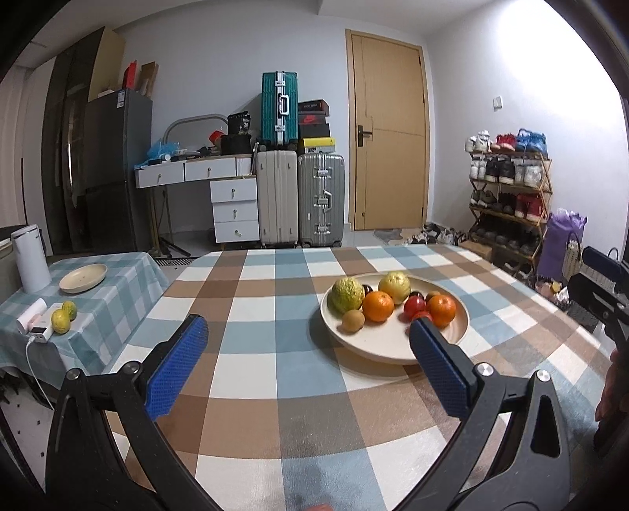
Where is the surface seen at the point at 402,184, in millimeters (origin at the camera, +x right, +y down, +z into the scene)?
(1120, -746, 2689)

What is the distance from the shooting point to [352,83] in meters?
2.256

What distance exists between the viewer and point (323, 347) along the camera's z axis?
29.9 centimetres

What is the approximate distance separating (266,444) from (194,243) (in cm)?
246.5

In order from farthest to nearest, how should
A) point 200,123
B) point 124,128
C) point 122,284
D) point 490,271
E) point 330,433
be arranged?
point 200,123 → point 124,128 → point 122,284 → point 490,271 → point 330,433

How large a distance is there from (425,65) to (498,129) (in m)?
1.476

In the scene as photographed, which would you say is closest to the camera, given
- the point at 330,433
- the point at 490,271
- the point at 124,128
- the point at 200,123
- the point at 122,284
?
the point at 330,433

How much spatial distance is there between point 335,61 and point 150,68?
2134 millimetres

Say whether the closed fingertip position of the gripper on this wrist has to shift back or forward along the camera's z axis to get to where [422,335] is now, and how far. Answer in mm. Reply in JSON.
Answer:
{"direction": "back", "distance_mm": 37}

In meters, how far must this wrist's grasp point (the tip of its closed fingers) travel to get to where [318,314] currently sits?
0.254

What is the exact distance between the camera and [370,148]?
252.1 centimetres

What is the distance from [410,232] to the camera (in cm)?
275.4

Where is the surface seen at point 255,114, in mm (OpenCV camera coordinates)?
(-561, -1377, 2221)

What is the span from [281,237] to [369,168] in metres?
1.317

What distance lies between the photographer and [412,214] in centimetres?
283.6

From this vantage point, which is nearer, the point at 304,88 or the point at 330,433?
the point at 330,433

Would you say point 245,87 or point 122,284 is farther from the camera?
point 245,87

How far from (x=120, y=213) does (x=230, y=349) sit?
2.189 m

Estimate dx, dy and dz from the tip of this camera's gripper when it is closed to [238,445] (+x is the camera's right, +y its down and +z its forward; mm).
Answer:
(-63, 146, 26)

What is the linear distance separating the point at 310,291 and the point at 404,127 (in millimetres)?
2768

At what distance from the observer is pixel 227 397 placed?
0.694 ft

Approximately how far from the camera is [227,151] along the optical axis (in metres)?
1.932

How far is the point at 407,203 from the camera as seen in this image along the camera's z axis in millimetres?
2777

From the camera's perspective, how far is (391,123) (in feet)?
8.035

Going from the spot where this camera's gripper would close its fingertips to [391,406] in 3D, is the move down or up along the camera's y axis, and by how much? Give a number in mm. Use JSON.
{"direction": "down", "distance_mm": 131}

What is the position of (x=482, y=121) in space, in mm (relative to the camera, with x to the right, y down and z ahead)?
(1766, -1268, 1738)
